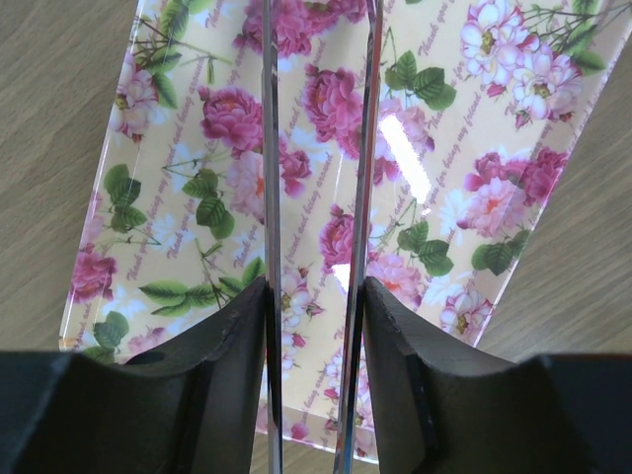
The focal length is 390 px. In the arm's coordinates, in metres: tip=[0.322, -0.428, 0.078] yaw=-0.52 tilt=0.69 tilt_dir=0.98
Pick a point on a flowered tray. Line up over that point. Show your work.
Flowered tray: at (492, 86)
Where the gripper would land: (310, 251)
Gap right in the picture ~ 0.093 m
Gap up in the picture ~ 0.083 m
Picture right, in the arm's axes = (cos(yaw), sin(yaw)) = (cos(-0.52), sin(-0.52)) = (0.868, -0.497)
Picture up, in the arm's axes = (-sin(yaw), cos(yaw)) = (0.497, 0.868)
Move = gap right * picture right + gap up * picture up = 0.093 * (0.868, -0.497) + 0.083 * (0.497, 0.868) = (0.122, 0.026) m
New position = tip + move = (0.322, -0.428) + (0.122, 0.026) = (0.444, -0.402) m
Length of the move = sqrt(0.122**2 + 0.026**2) = 0.125 m
Lined up to begin with (within 0.02 m)? 0.125 >= 0.02, so no
